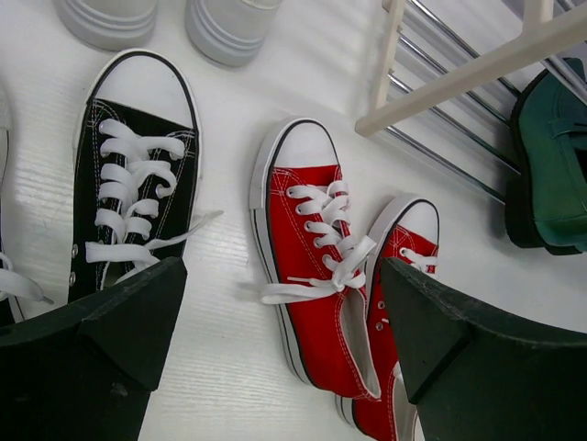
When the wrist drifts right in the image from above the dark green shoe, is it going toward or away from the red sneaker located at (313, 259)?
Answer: Away from.
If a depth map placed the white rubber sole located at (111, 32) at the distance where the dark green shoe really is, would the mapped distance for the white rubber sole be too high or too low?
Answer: Too high.
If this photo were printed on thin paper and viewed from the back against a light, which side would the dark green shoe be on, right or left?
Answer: Left.
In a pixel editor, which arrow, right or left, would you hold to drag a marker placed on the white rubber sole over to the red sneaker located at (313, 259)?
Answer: Right.
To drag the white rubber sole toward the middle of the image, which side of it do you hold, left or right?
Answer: Right.
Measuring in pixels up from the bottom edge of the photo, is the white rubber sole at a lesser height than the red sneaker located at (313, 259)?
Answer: No.
